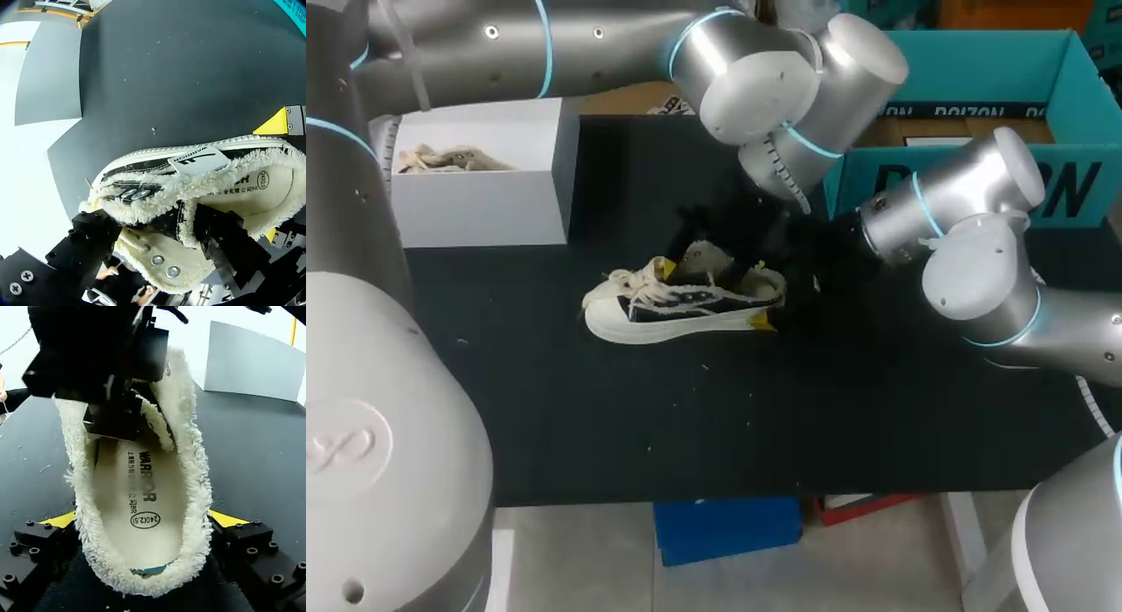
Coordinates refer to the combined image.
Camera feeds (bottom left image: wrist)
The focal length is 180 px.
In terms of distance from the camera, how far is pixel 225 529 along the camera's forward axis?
0.265ft

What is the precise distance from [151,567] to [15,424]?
0.948ft

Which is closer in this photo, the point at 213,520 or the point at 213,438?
the point at 213,520

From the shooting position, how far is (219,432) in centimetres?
21.2

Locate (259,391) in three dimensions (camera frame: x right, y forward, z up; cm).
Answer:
(23.8, 32.0, 14.6)

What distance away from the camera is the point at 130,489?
0.117 m

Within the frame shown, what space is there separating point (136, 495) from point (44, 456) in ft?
0.412

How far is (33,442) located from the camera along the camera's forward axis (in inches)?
7.42

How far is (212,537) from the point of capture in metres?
0.090

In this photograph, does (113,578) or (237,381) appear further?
(237,381)

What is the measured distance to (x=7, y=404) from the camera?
38.15 inches

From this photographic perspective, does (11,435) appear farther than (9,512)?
Yes

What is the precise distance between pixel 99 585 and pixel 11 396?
4.799 feet

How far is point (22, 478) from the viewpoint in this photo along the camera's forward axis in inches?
5.68

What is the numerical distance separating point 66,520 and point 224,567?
0.090m

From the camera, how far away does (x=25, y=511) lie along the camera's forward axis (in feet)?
0.386

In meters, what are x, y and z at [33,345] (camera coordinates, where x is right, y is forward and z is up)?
(-1.086, 1.084, 1.034)
